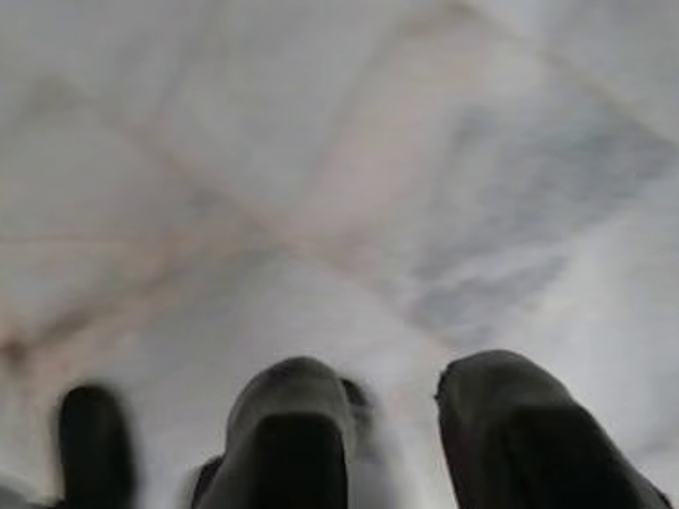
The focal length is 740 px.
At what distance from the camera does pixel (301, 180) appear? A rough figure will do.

65 cm

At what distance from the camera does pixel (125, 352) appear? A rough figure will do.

64 cm

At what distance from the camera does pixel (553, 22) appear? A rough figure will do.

66 cm

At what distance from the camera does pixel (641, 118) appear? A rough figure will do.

65 cm

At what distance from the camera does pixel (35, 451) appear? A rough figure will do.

64 cm

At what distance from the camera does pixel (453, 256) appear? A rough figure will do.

64 cm

